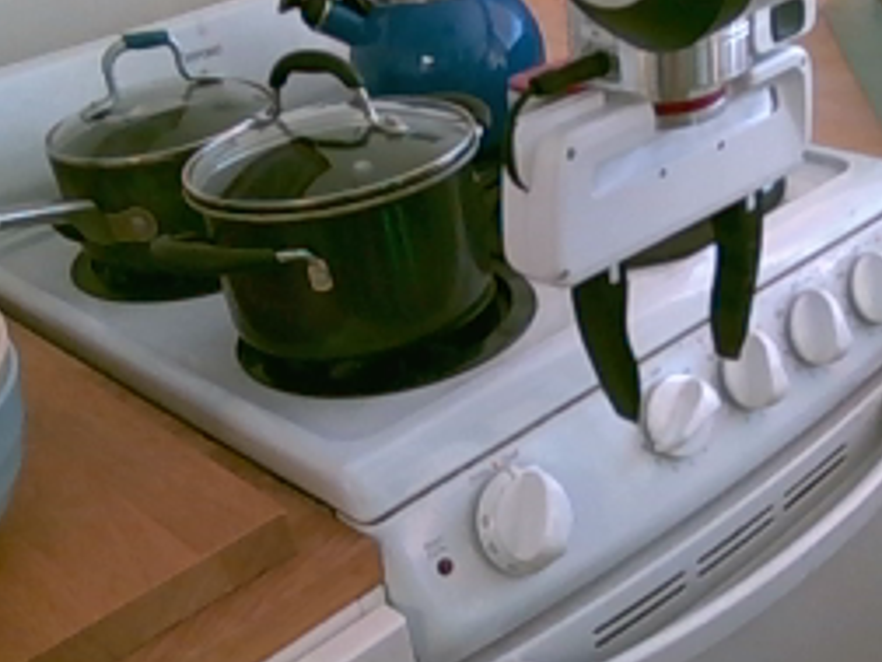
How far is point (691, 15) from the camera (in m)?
0.50
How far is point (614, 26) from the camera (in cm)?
51.6
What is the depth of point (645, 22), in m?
0.51
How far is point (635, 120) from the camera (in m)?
0.65
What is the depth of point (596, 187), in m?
0.64
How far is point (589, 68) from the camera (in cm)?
63.1
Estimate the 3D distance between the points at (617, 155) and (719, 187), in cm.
7.7
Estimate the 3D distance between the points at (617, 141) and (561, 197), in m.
0.04
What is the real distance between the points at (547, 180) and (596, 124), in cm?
3.5
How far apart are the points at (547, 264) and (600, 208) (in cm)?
3.7
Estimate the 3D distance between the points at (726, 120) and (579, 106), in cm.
9.7
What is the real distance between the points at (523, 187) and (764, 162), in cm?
15.6
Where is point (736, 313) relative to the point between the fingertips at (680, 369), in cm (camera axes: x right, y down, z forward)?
3.1, -3.1, 0.6
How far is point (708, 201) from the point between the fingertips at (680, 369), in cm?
10.2
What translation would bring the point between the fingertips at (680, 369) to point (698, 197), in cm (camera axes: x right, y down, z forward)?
0.5, -8.2, -6.7
